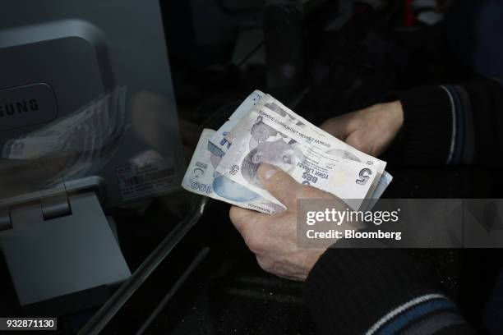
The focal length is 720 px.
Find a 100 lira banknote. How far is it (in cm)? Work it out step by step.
Position in the image: (220, 183)
Opposite edges: (191, 159), (273, 213)
Apparent span = √((273 - 191)² + (213 - 159)²) = 98 px
Physical span ≈ 9.0 cm
Distance from the camera = focal length · physical span / apparent span = 720 · 9.0 / 98 = 66.1 cm
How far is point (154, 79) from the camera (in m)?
0.598
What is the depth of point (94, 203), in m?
0.604
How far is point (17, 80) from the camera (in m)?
0.542
